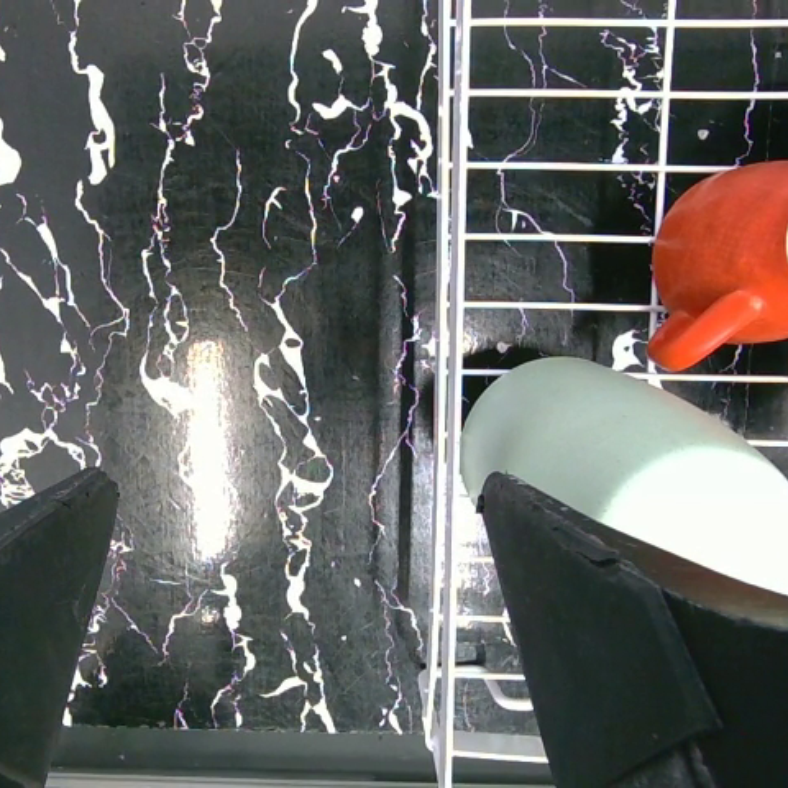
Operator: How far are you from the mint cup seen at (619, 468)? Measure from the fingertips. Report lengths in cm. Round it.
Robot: 8 centimeters.
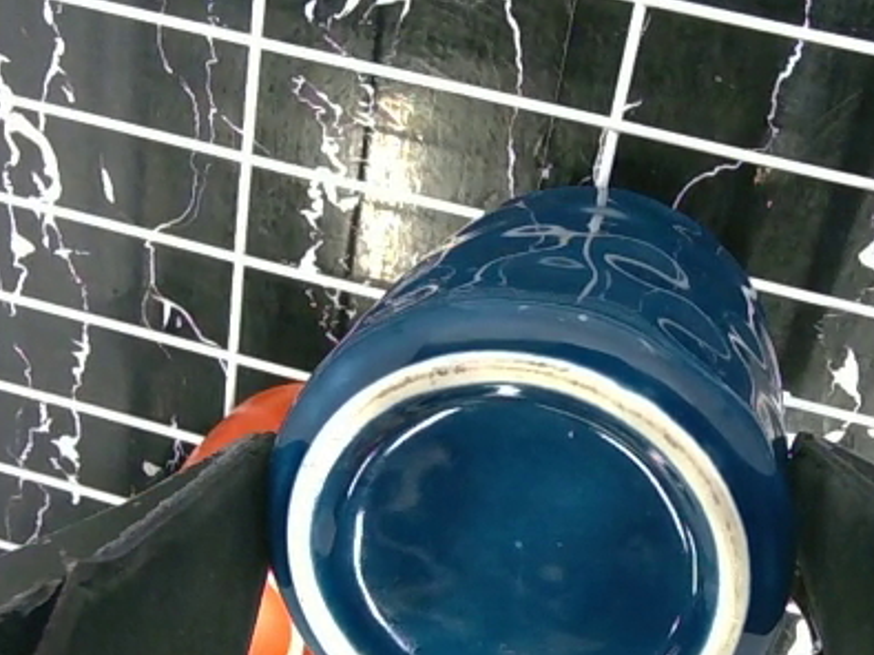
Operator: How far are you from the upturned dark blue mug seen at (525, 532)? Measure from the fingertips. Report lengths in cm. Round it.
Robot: 3 centimeters.
